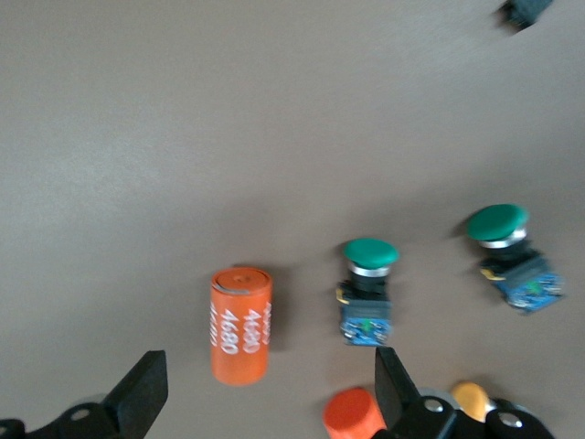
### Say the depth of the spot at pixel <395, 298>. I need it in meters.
The camera is 0.291 m from the spot at pixel <395, 298>.

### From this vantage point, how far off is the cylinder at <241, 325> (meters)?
0.256 m or so.

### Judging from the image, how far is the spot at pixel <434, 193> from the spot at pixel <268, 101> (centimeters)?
~14.1 cm

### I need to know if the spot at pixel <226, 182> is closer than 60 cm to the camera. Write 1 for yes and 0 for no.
1

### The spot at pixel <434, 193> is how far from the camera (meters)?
About 0.267 m from the camera.

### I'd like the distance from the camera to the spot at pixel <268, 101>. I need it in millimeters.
About 254 mm.

